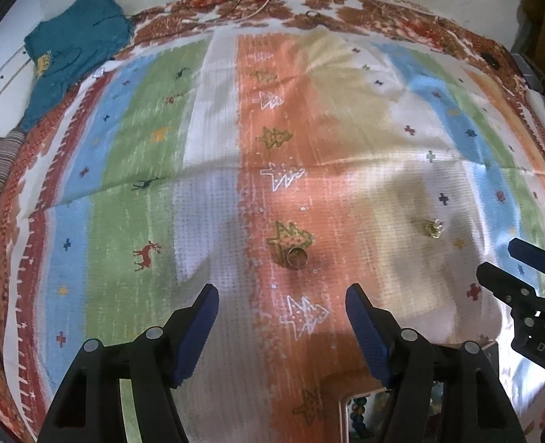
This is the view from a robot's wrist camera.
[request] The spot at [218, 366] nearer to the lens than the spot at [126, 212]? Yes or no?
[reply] Yes
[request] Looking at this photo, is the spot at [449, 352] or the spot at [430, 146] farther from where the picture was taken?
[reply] The spot at [430, 146]
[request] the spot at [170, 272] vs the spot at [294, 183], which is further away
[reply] The spot at [294, 183]
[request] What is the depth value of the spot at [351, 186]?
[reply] 9.0 in
